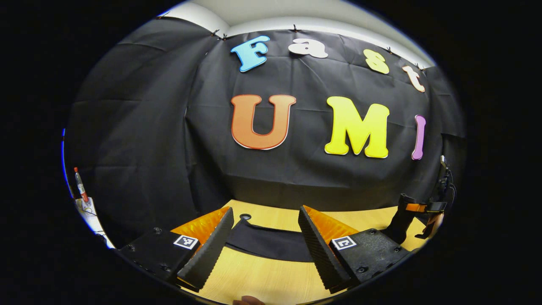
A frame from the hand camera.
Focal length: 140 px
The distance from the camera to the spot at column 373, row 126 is 0.51 m.
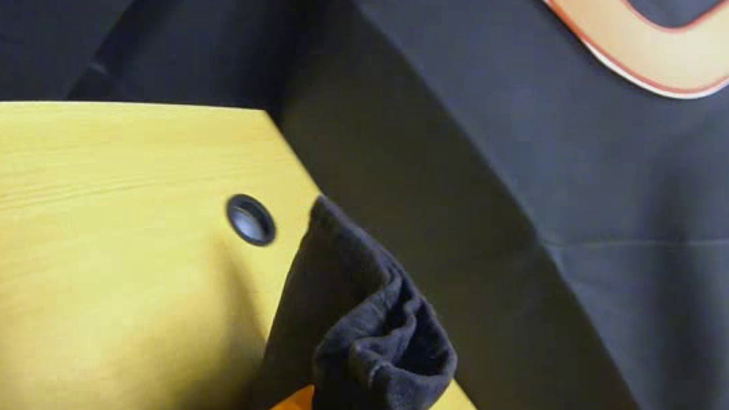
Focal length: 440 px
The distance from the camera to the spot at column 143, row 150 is 0.38 m.
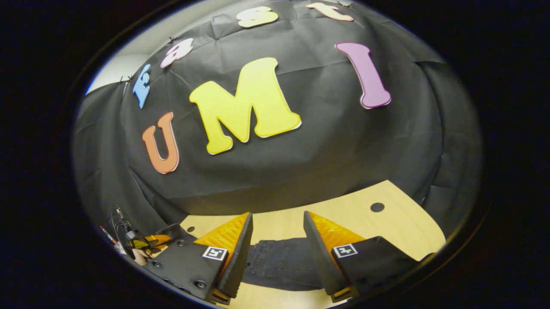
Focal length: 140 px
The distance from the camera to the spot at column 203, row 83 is 0.40 m.
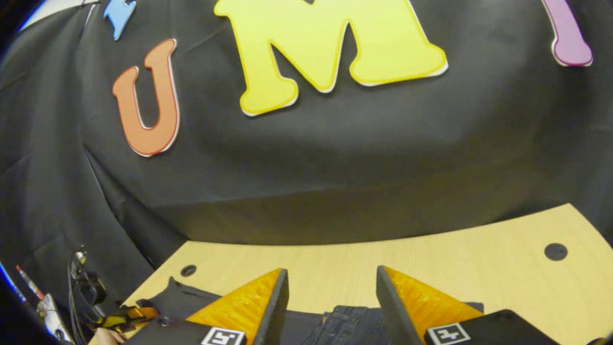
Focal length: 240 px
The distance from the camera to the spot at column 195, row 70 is 0.41 m.
